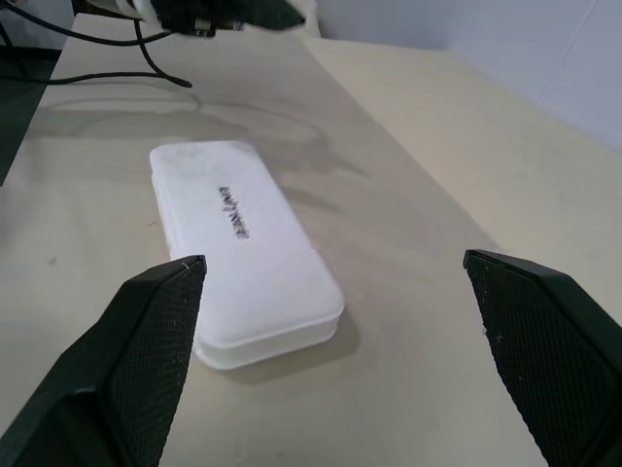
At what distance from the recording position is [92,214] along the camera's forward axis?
275 mm

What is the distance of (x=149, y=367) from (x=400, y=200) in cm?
31.9

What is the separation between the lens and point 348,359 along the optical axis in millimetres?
219

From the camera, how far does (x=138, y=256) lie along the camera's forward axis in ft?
0.84

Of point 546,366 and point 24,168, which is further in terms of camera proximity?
point 24,168

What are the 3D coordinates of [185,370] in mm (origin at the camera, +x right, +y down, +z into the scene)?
(-27, 31, 86)

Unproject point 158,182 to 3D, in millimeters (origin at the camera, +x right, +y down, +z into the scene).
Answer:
(-107, -36, 282)

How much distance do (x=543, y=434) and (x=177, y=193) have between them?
0.25 meters

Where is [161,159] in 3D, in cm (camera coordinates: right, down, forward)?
(-11.2, -5.7, 30.1)

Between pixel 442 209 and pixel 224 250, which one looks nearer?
pixel 224 250

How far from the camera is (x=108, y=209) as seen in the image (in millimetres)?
282

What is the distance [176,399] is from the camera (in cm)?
8.0

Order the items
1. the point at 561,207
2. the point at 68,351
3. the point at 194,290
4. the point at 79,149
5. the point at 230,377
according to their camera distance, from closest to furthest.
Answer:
the point at 68,351 → the point at 194,290 → the point at 230,377 → the point at 79,149 → the point at 561,207

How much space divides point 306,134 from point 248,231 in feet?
0.66

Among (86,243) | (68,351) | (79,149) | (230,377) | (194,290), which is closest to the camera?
(68,351)

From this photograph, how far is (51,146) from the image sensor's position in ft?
1.07

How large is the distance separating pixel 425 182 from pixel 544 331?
346 mm

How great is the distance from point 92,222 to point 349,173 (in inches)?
8.96

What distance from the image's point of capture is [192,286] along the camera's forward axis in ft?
0.30

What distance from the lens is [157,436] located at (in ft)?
0.23

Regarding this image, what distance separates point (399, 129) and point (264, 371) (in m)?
0.38

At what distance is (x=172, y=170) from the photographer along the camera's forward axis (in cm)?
29.3

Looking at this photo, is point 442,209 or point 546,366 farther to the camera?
point 442,209
